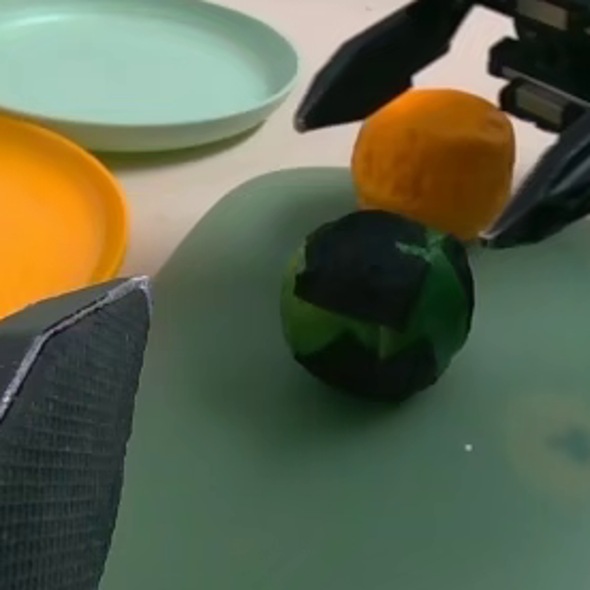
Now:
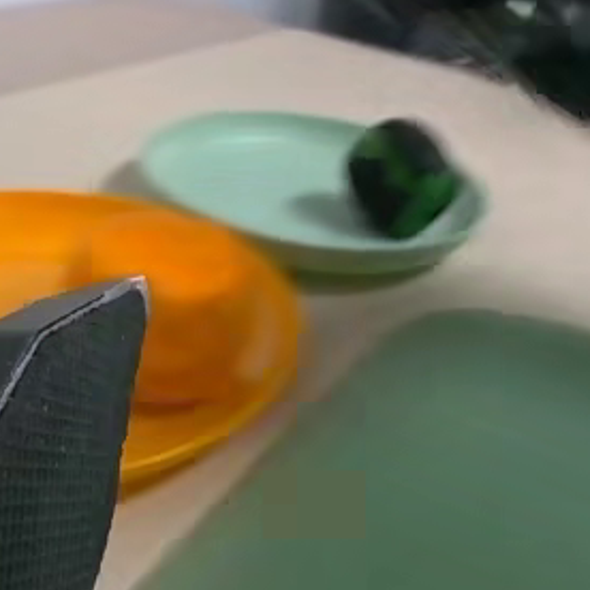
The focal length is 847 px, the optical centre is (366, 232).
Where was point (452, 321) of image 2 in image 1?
[280, 183]
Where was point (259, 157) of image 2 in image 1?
[55, 37]
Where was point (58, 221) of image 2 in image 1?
out of view
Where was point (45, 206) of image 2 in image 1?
out of view
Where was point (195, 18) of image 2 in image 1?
out of view
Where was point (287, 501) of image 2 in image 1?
hidden
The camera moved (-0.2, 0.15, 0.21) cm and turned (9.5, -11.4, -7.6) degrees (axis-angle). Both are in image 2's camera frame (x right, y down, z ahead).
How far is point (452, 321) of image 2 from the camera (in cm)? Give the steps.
Same point in image 1: (280, 183)
Lens distortion: small
Without the rotation = (280, 183) rotated by (-9.5, 11.4, 7.6) degrees = (447, 324)
Shift in x = 447 - 452 = -5 px, too small to triangulate
Estimated depth ≈ 39.4 cm
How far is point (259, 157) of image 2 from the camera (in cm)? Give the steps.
Same point in image 1: (55, 37)
Lens distortion: small
Without the rotation = (55, 37) rotated by (-9.5, 11.4, 7.6) degrees = (258, 161)
Shift in y = 161 - 157 = 4 px, too small to triangulate
Estimated depth ≈ 52.7 cm
